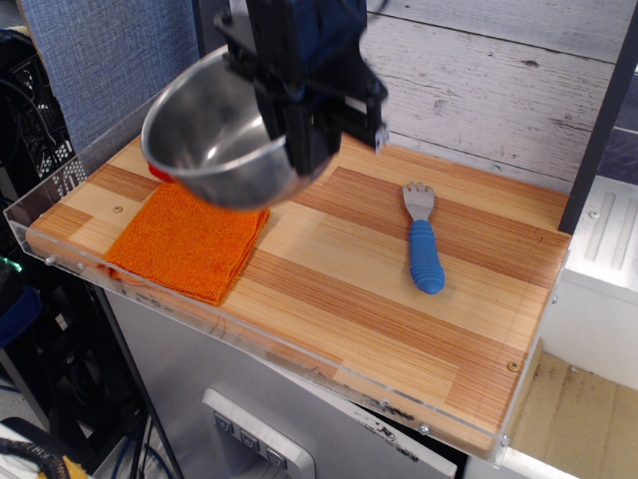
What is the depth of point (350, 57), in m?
0.263
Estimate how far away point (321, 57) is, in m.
0.264
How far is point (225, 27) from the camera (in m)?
0.286
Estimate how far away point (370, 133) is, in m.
0.261
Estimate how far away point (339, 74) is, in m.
0.257
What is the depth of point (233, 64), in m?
0.307
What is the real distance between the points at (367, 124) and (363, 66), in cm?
2.4
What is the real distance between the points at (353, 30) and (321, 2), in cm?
2.9
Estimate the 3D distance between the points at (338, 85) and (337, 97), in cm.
2.3
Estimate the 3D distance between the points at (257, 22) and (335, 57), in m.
0.036
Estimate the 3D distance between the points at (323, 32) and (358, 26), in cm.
2.4
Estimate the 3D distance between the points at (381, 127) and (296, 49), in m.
0.048
